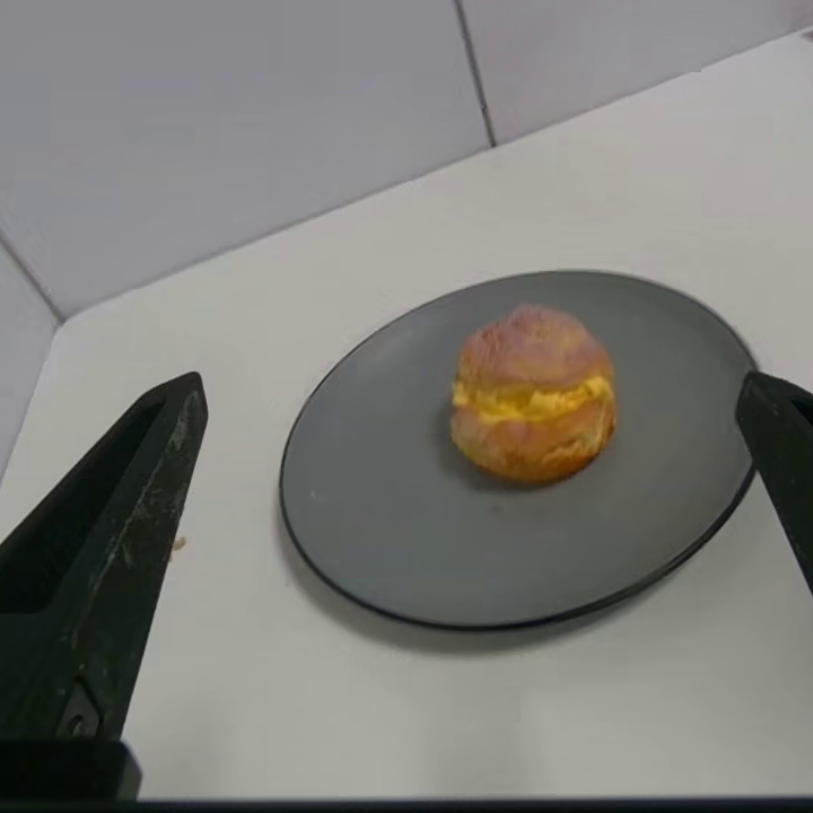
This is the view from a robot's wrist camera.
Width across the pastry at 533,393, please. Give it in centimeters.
I'd estimate 6.9 centimeters.

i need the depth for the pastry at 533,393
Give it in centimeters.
29.0 centimeters, roughly.

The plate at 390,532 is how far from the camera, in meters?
Approximately 0.324 meters.

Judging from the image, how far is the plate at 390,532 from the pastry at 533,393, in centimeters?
9.1 centimeters or so.

